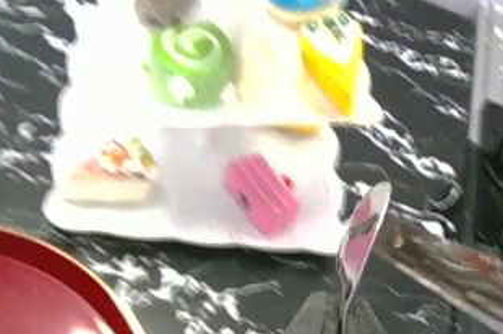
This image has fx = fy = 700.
Operator: Does the green swirl roll measure less than 10 centimetres from side to side? Reply YES or NO.
Robot: YES
Operator: depth of the green swirl roll
I need it in cm.
Robot: 47.6
